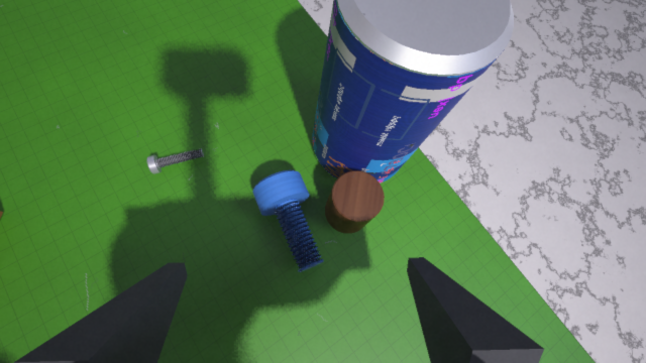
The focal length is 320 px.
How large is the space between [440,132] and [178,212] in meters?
1.053

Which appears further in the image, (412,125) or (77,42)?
(77,42)

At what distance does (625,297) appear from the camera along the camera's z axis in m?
0.977

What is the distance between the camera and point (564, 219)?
1.046 metres

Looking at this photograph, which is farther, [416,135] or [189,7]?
[189,7]

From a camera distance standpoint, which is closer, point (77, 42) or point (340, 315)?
point (340, 315)

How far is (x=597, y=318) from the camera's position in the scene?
947mm

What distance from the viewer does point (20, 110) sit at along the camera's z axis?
0.209m

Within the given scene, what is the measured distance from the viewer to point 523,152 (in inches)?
43.92

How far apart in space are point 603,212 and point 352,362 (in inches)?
50.31

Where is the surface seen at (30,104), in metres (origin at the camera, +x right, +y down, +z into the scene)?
(-0.192, -0.051, 0.211)

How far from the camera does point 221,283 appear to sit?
0.186 metres

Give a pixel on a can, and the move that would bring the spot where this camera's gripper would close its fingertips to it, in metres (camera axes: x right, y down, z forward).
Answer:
[399, 76], offset (0.037, -0.073, -0.032)

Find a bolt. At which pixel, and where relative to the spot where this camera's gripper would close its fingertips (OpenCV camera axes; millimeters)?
(285,203), offset (-10, -25, 42)

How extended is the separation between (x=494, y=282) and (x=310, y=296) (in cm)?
11.7

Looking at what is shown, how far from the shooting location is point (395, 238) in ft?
0.676

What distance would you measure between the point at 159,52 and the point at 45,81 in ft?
0.247

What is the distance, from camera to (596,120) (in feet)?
3.929

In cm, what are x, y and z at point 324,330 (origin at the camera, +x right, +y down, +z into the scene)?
(0.1, 8.5, 18.4)

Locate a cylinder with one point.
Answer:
(353, 202)
